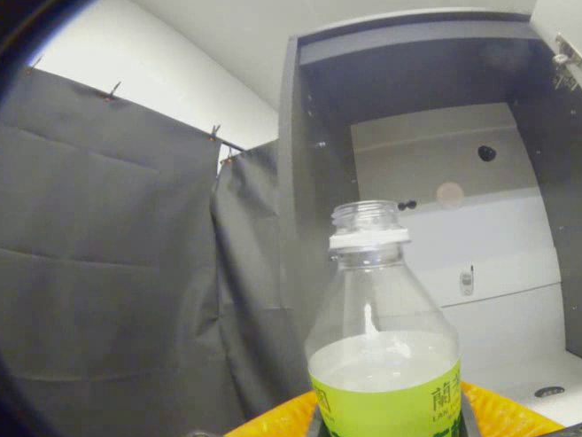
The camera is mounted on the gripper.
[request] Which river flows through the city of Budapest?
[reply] The Danube flows through Budapest.
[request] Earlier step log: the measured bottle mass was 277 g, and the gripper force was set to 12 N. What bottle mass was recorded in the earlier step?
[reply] 277 g
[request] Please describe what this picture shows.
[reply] The picture shows a clear plastic bottle with a green label in front of an orange-yellow object, with an open grey cabinet-like structure and dark grey curtains behind it.
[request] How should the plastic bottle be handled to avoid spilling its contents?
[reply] It should be kept upright and held with a gentle but steady grip, without squeezing its sides.
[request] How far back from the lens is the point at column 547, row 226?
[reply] 274 mm
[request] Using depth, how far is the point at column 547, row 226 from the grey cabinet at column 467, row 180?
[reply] 146 mm
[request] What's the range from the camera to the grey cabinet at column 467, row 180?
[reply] 339 mm
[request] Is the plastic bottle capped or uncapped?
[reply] Uncapped
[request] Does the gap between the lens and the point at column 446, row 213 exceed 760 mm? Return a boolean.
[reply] False
